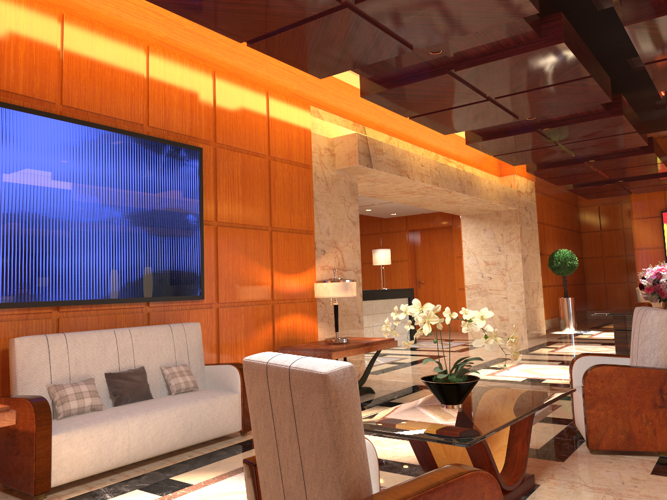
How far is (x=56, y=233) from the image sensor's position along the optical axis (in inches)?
170

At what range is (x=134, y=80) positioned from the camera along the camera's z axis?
5.07 m

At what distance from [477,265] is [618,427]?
896 centimetres

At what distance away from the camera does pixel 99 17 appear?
4.87 m

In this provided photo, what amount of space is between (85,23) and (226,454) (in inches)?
142

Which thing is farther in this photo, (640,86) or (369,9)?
(640,86)

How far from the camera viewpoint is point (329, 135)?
7495 millimetres

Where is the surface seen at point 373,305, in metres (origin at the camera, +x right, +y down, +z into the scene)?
(0.76, 1.49, 10.93)

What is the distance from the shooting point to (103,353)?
4273 mm

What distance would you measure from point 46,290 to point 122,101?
1.73 m

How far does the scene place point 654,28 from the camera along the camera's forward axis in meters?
4.91

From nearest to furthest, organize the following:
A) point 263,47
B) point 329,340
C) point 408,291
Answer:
point 263,47, point 329,340, point 408,291

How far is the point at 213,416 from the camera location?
4.46m

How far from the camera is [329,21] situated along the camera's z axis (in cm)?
456

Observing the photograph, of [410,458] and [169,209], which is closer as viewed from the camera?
[410,458]

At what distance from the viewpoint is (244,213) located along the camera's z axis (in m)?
6.03

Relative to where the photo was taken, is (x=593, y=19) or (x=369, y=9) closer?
(x=369, y=9)

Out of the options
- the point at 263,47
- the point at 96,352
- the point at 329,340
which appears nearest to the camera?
the point at 96,352

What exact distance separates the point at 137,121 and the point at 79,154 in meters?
0.70

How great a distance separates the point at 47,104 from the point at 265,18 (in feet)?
5.90

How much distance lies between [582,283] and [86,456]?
55.1 feet

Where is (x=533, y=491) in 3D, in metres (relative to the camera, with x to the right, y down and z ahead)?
(1.13, 1.50, 3.27)

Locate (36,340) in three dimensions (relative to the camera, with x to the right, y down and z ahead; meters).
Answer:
(-2.02, 0.78, 3.93)
